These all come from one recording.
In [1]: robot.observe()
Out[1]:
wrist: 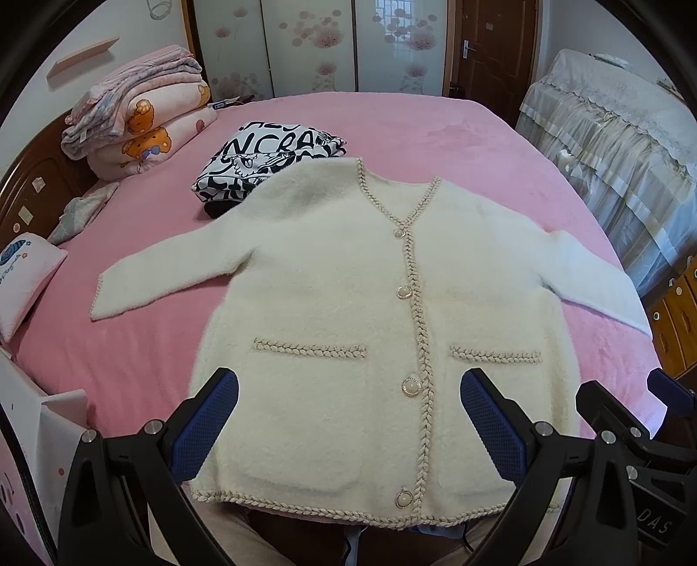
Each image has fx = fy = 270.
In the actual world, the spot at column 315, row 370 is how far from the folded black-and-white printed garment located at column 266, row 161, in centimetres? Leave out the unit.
43.4
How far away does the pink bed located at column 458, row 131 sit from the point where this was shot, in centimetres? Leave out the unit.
77.2
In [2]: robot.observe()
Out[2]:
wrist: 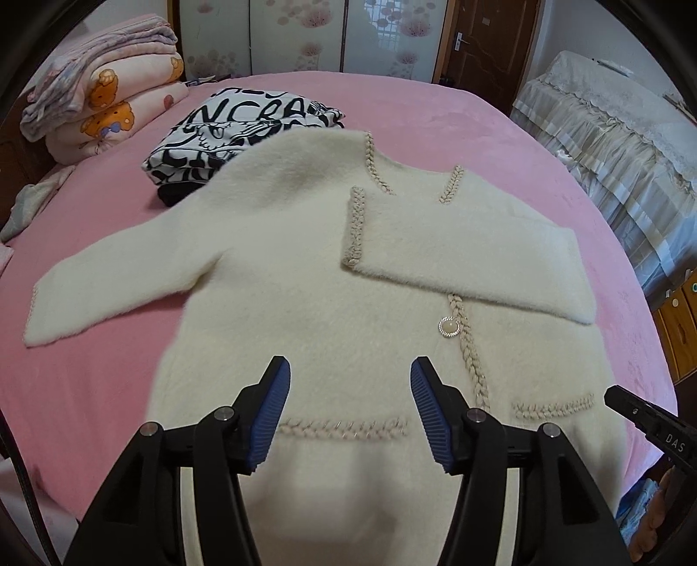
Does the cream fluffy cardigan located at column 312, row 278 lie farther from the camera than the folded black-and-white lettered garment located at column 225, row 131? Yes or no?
no
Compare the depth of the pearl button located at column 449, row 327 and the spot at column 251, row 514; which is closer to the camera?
spot at column 251, row 514
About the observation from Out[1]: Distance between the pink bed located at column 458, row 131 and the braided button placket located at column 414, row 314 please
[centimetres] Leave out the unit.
81.5
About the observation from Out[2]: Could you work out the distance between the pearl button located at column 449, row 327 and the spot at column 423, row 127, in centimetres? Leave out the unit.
57.2
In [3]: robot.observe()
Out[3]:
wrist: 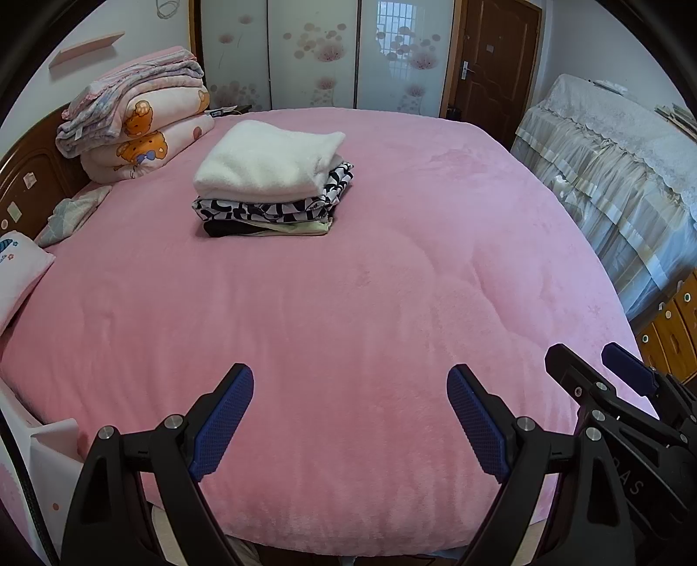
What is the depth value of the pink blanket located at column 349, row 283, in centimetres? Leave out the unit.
43.9
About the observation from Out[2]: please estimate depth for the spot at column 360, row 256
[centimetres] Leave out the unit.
28.5
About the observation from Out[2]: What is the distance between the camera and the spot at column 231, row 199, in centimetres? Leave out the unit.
31.3
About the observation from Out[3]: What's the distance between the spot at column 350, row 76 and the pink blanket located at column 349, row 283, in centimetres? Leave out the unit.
199.5
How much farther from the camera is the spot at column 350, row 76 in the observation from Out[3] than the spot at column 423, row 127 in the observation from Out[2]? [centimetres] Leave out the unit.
97.9
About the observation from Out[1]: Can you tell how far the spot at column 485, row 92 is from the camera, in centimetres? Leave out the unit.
185.7
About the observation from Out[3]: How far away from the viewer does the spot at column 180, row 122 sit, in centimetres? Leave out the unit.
84.8
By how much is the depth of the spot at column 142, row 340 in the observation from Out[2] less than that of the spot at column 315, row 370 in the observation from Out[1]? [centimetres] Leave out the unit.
8.4
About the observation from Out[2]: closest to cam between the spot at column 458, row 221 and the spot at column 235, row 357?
spot at column 235, row 357
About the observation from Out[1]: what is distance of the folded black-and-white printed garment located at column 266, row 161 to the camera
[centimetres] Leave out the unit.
49.3
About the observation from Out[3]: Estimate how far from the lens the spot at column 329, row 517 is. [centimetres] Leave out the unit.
22.5
